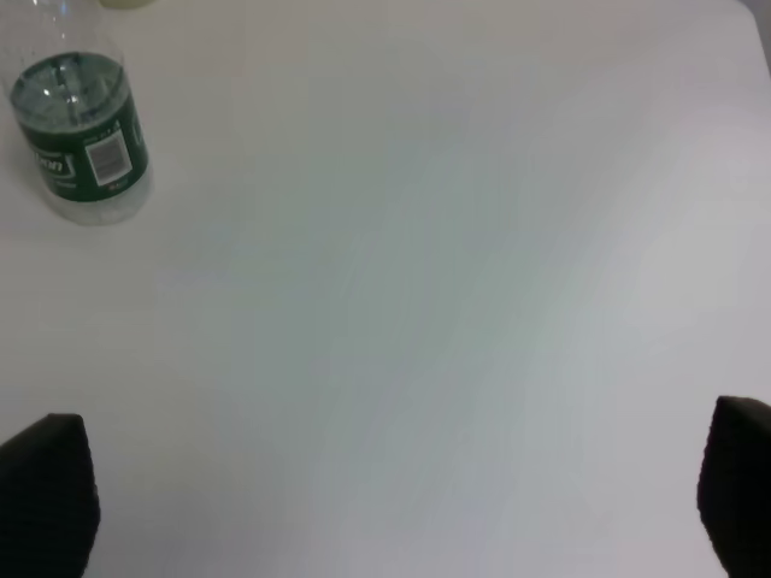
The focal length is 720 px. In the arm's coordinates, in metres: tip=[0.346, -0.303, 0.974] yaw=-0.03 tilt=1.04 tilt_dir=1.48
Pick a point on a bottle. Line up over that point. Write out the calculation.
Bottle: at (81, 133)
Going straight down, the gripper lands: below the picture
Offset right in the picture ≈ -0.138 m
Offset up in the picture ≈ 0.234 m
Picture right, in the arm's axes = (cos(yaw), sin(yaw)) = (cos(-0.03), sin(-0.03)) = (1.000, -0.030)
Picture up, in the arm's axes = (-sin(yaw), cos(yaw)) = (0.030, 1.000)
Move = offset right × picture right + offset up × picture up = -0.138 × (1.000, -0.030) + 0.234 × (0.030, 1.000) = (-0.131, 0.238) m
New position = tip + move = (0.346, -0.303) + (-0.131, 0.238) = (0.215, -0.065) m
Length of the move = √((-0.131)² + 0.238²) = 0.272 m
Lined up before moving (within 0.02 m)? 0.272 ≥ 0.02, so no
